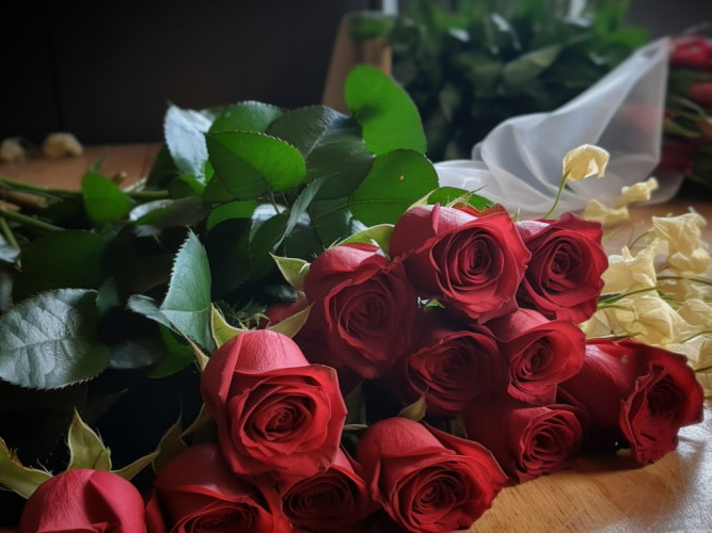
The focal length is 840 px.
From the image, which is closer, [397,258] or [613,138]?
[397,258]

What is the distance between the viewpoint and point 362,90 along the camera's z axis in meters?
0.56

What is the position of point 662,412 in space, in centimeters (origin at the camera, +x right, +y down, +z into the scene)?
(18, 8, 47)

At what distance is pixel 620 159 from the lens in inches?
41.3

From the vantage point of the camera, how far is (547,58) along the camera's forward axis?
1.28 m

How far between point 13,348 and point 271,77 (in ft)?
5.56

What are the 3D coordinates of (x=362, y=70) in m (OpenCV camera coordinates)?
(0.00, -0.13, 0.56)

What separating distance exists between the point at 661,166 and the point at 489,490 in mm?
904

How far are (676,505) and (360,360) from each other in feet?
0.63

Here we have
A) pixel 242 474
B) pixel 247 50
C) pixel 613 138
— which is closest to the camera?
pixel 242 474

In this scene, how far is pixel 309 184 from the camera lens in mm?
491

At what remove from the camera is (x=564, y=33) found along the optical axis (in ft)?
4.46

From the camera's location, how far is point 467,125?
1.27 meters

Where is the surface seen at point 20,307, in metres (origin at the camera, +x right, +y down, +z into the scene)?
(-0.17, 0.02, 0.44)

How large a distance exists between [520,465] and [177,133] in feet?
1.26

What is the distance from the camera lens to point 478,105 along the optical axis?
1.26m

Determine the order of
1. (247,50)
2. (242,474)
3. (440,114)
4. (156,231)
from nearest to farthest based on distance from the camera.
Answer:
(242,474), (156,231), (440,114), (247,50)

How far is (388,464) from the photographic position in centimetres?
40

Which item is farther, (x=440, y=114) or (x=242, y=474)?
(x=440, y=114)

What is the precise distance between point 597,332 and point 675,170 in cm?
73

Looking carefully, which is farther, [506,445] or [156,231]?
[156,231]

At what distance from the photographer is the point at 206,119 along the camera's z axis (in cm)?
72

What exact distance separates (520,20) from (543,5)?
5cm
